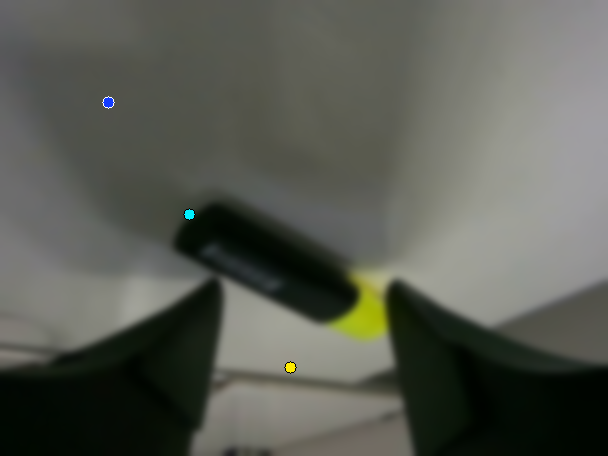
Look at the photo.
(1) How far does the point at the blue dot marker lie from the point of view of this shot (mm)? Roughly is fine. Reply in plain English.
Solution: Close to 85 mm.
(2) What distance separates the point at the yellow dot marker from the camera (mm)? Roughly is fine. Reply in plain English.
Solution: Maybe 256 mm.
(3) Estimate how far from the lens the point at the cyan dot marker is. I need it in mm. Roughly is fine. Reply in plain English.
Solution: I'd say 118 mm.
